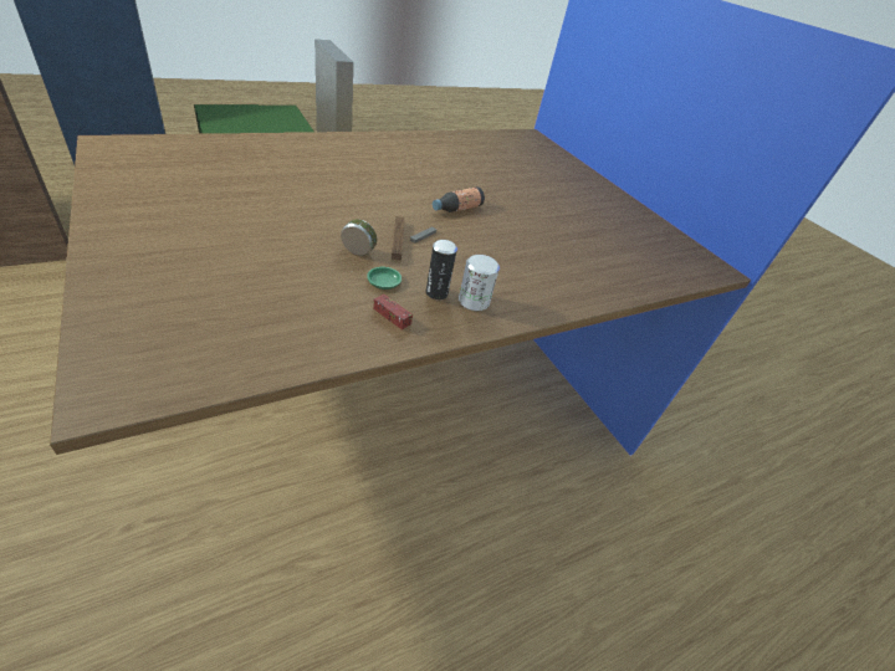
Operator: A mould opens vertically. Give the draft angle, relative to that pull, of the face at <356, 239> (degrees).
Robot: 0 degrees
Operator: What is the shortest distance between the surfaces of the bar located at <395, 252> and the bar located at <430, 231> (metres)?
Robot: 0.018 m
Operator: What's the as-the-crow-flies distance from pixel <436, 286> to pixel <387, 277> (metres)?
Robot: 0.137 m
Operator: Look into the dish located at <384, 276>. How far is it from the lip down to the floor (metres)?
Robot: 0.011 m
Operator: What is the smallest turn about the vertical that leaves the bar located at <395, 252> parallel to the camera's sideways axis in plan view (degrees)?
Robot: 88 degrees
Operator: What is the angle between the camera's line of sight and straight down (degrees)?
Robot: 49 degrees
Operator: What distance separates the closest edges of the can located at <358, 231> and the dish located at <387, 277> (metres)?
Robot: 0.052 m
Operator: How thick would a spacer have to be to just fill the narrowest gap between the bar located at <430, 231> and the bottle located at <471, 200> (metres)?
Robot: 0.083 m
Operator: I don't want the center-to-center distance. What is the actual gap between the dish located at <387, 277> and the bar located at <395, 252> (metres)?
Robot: 0.056 m
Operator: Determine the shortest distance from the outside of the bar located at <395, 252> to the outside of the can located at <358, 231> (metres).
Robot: 0.042 m
